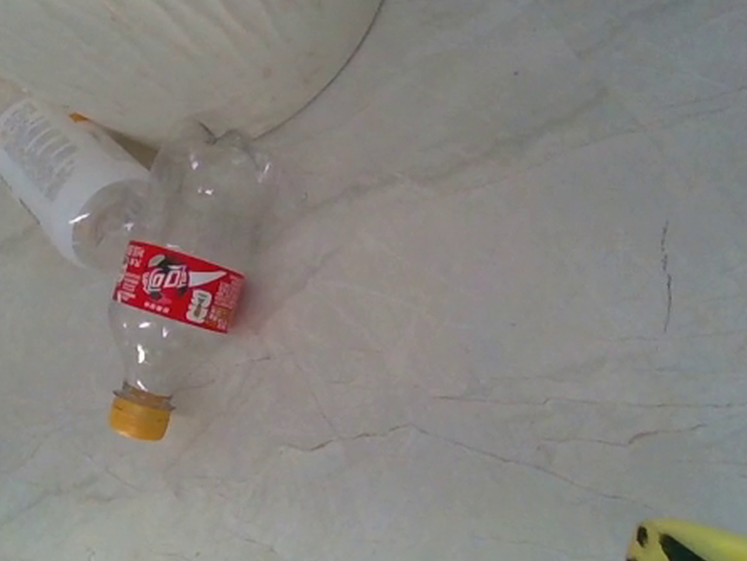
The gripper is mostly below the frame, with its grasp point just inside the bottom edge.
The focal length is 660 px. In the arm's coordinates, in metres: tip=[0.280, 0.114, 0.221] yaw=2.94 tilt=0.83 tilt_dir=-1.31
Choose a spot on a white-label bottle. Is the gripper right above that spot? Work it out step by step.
White-label bottle: pixel (54, 172)
Where the gripper would land: (520, 507)
Gap right in the picture ≈ -0.209 m
Gap up in the picture ≈ 0.169 m
Picture right, in the arm's axes = (cos(yaw), sin(yaw)) = (cos(2.94), sin(2.94)) = (-0.980, 0.200)
Picture up, in the arm's axes = (-sin(yaw), cos(yaw)) = (-0.200, -0.980)
Move = gap right × picture right + gap up × picture up = -0.209 × (-0.980, 0.200) + 0.169 × (-0.200, -0.980) = (0.171, -0.207) m
New position = tip + move = (0.280, 0.114) + (0.171, -0.207) = (0.451, -0.093) m
Length of the move = √(0.171² + (-0.207)²) = 0.268 m
Lined up (within 0.02 m)? 0.268 ≥ 0.02, so no
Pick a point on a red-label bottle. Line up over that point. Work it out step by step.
Red-label bottle: pixel (173, 323)
Where the gripper would land: (520, 507)
Gap right in the picture ≈ -0.144 m
Gap up in the picture ≈ 0.084 m
Picture right, in the arm's axes = (cos(yaw), sin(yaw)) = (cos(2.94), sin(2.94)) = (-0.980, 0.200)
Picture up, in the arm's axes = (-sin(yaw), cos(yaw)) = (-0.200, -0.980)
Move = gap right × picture right + gap up × picture up = -0.144 × (-0.980, 0.200) + 0.084 × (-0.200, -0.980) = (0.124, -0.111) m
New position = tip + move = (0.280, 0.114) + (0.124, -0.111) = (0.404, 0.003) m
Length of the move = √(0.124² + (-0.111)²) = 0.166 m
Lined up already (within 0.02 m)? 0.166 ≥ 0.02, so no
